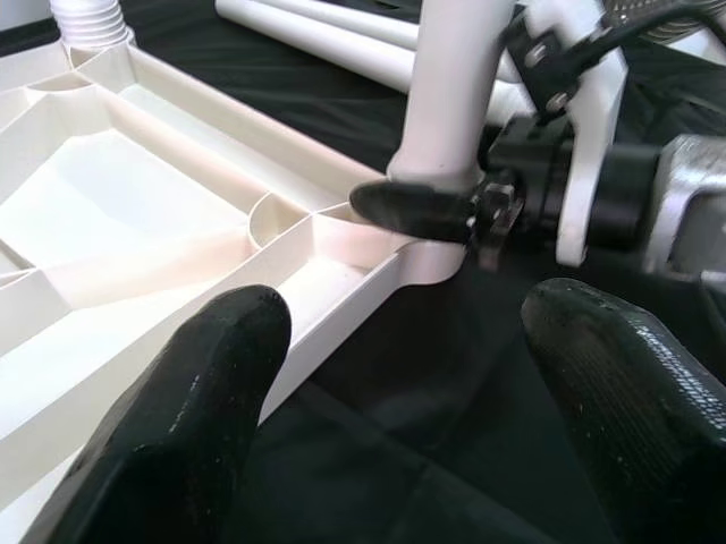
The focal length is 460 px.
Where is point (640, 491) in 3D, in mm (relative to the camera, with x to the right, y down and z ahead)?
(38, 30, 63)

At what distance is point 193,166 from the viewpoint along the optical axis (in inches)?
11.59

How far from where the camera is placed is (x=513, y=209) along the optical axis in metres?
0.18

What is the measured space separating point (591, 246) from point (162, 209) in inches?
9.14

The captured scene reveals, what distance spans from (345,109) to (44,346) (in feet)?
0.89

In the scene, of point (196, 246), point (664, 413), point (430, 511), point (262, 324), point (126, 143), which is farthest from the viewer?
point (126, 143)

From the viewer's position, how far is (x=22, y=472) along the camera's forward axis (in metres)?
0.17

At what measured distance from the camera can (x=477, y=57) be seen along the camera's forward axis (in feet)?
0.62

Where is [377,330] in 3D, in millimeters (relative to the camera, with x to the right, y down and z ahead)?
(6, 32, 248)

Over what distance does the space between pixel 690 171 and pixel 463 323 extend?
126mm

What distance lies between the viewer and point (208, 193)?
0.949 ft

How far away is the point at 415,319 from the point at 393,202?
0.07 m

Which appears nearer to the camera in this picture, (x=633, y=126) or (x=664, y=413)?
(x=664, y=413)

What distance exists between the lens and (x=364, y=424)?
0.22 meters

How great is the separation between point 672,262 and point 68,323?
26.5 centimetres

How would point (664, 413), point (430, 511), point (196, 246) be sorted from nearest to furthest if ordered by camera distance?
point (664, 413)
point (430, 511)
point (196, 246)

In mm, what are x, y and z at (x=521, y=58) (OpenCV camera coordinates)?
(55, -75, 163)

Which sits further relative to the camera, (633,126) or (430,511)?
(633,126)

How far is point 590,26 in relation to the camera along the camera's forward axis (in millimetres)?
150

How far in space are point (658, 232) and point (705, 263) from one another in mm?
21

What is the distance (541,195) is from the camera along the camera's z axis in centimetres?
18.4

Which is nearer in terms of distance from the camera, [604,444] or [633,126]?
[604,444]

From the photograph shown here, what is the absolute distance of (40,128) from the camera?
0.995 ft
